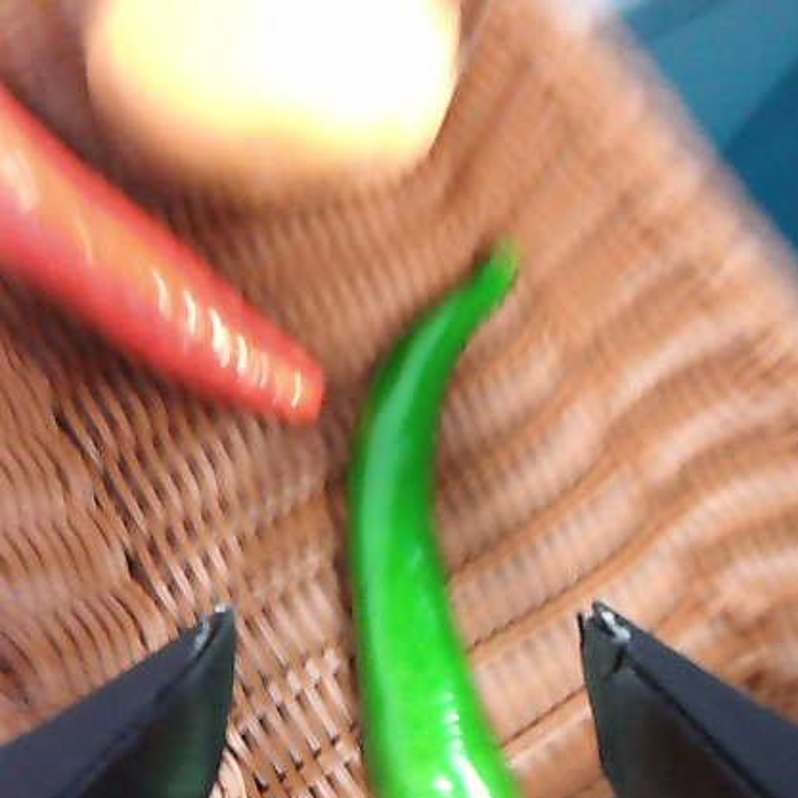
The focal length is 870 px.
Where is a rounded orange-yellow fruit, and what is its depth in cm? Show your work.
Location: (274, 79)
Opposite edges: (94, 100), (450, 100)
Size in the image = 450 - 94 = 356 px
Physical size ≈ 9.0 cm
Distance from the camera = focal length * physical size / size in the image = 870 * 9.0 / 356 = 22.0 cm
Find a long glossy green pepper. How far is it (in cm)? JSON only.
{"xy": [418, 634], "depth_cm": 20.1}
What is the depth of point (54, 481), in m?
0.219
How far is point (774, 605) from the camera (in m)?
0.219
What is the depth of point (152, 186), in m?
0.235
